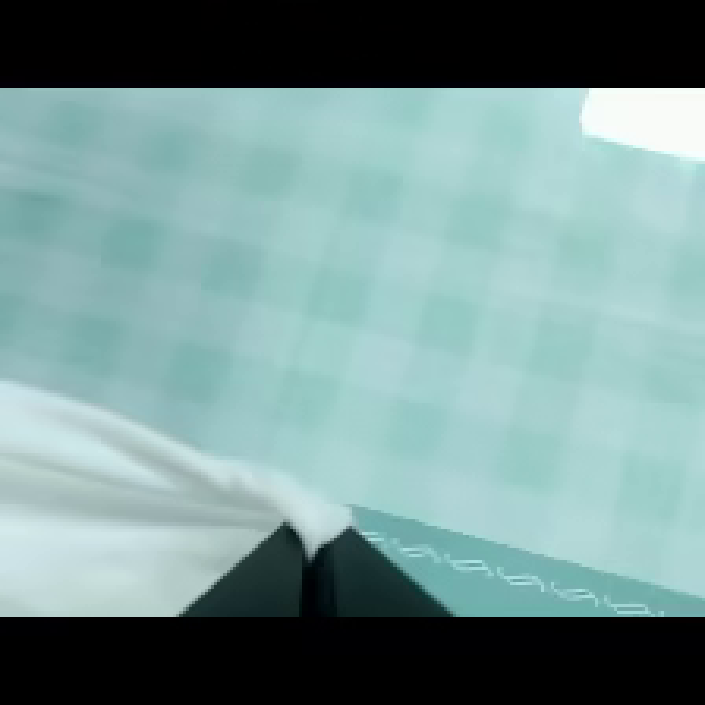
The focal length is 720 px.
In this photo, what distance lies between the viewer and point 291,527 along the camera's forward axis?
18.3cm

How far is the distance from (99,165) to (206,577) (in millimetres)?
311

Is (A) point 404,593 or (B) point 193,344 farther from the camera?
(B) point 193,344

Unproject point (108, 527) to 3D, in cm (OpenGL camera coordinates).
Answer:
(-13.8, -9.4, -50.3)

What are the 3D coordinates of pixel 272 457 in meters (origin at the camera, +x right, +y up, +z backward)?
(-0.024, -0.046, -0.501)

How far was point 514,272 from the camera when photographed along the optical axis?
510mm

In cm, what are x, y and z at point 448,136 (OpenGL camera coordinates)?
(10.4, 18.6, -52.8)

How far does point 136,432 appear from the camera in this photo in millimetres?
503

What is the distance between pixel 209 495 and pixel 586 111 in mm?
386

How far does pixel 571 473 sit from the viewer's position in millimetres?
490

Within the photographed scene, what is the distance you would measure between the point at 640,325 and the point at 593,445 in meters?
0.090

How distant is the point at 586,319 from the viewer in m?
0.504

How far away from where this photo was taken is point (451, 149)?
52.6 cm

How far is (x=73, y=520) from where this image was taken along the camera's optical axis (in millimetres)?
503

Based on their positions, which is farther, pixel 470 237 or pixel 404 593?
pixel 470 237

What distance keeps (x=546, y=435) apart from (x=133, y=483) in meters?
0.286

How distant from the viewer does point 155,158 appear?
536mm

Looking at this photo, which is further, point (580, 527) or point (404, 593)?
point (580, 527)

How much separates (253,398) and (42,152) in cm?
24.6

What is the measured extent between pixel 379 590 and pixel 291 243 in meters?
0.408

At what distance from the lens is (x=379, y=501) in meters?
0.494
